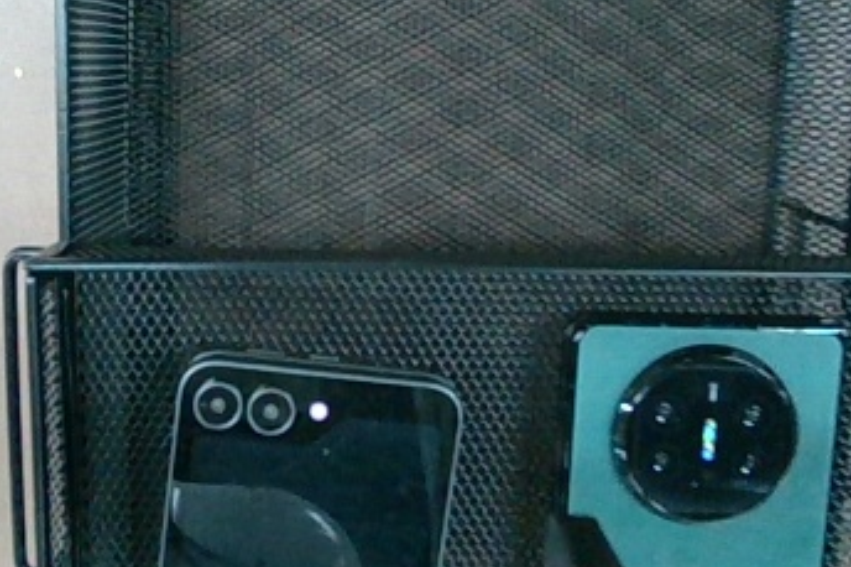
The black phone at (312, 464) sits 7.7 cm from the gripper's fingertips.
